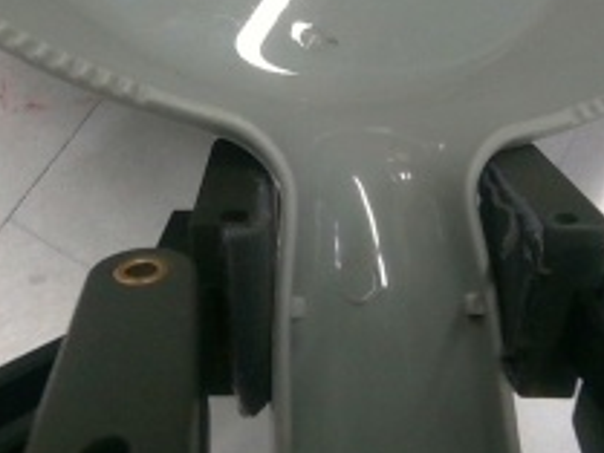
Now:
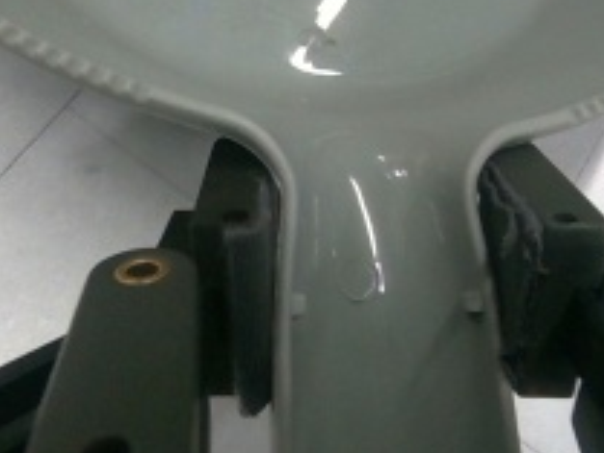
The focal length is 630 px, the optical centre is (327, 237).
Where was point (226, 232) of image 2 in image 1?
on the gripper
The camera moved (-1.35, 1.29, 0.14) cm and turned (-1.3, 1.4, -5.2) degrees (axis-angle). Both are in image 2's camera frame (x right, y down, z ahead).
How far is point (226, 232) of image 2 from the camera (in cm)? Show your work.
In image 1: it moves with the camera, so can't triangulate
Depth by eye ~ 7.8 cm
